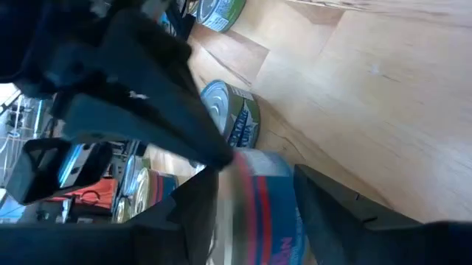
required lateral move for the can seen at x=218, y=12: left
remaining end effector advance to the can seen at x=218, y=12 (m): 0.228
